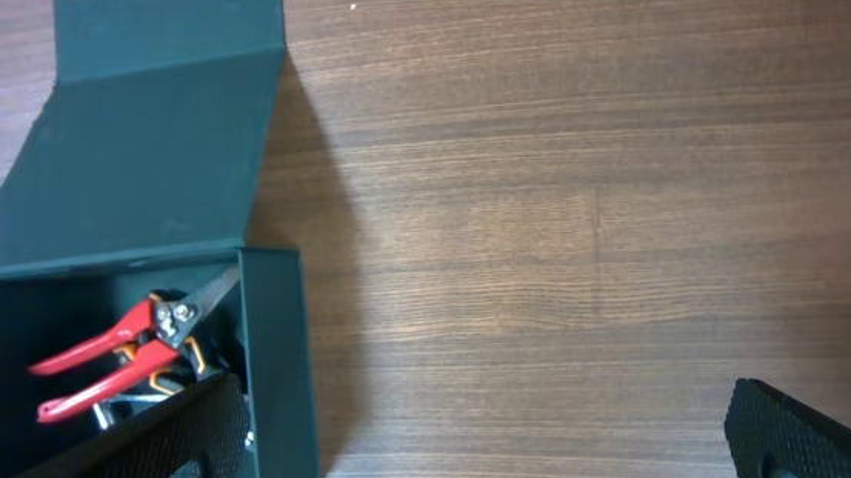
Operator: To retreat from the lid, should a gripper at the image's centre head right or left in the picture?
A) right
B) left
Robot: A
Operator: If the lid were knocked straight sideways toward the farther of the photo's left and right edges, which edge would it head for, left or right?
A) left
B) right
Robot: B
